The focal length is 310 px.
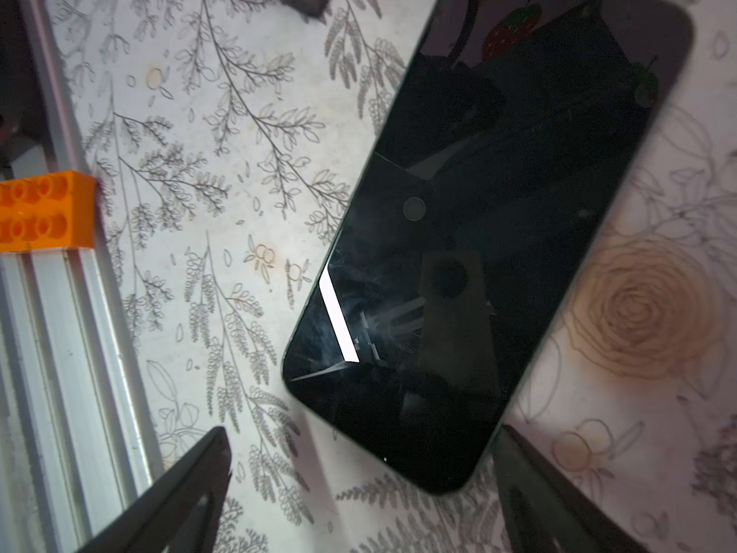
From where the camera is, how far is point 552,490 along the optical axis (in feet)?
0.23

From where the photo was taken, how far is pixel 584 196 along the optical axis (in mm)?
93

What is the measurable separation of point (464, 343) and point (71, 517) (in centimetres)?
18.6

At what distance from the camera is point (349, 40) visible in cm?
11.5

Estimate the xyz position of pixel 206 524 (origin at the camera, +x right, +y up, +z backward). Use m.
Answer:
(-0.043, -0.061, -0.082)

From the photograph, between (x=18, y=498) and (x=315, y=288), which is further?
(x=18, y=498)

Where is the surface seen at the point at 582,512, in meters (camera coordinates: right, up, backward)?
(0.043, -0.044, -0.064)

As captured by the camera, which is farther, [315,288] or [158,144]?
[158,144]

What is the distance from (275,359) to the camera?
0.390 ft

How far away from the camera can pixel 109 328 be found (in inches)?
5.39

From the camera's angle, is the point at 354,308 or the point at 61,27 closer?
the point at 354,308

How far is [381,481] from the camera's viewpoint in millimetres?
109

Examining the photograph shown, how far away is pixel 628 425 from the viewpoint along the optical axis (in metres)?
0.09

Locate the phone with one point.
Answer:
(475,239)

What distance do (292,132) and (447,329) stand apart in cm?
9.0

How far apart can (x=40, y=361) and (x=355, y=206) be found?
0.549 feet

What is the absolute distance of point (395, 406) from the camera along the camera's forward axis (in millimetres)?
104

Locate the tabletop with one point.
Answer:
[234,191]

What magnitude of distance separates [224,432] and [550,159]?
0.413 ft
